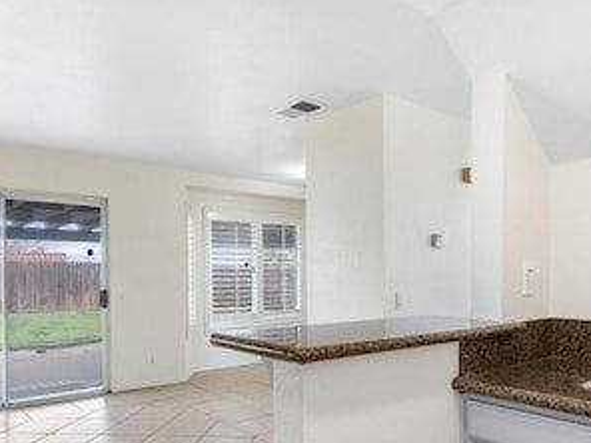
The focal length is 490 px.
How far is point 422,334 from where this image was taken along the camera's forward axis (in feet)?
4.50

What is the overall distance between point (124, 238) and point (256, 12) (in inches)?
140

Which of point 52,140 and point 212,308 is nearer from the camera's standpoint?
point 52,140

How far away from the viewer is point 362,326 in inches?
62.4

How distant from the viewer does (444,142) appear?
359 cm

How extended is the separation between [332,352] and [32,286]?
176 inches

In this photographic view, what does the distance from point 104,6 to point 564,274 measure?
89.6 inches

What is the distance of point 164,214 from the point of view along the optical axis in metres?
5.55

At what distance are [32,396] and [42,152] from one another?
7.60ft

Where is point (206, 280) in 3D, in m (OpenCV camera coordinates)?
(-1.06, 0.77, 6.07)

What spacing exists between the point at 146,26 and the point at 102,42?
0.31m

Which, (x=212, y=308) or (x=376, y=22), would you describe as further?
(x=212, y=308)

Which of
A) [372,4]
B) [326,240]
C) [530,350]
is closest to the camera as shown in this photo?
[530,350]

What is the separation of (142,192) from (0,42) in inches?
111

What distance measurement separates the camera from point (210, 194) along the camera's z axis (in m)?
6.17

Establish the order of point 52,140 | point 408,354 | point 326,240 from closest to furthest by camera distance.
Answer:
point 408,354 < point 326,240 < point 52,140

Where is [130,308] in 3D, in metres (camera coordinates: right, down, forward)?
(-1.71, 0.95, 5.22)

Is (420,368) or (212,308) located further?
(212,308)

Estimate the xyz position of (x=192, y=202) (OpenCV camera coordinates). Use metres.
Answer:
(-1.19, -0.17, 6.02)

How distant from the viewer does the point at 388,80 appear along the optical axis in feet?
9.93

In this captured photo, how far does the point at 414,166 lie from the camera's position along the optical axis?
340 centimetres

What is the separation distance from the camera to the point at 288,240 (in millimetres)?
6823

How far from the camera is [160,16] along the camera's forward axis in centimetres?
237
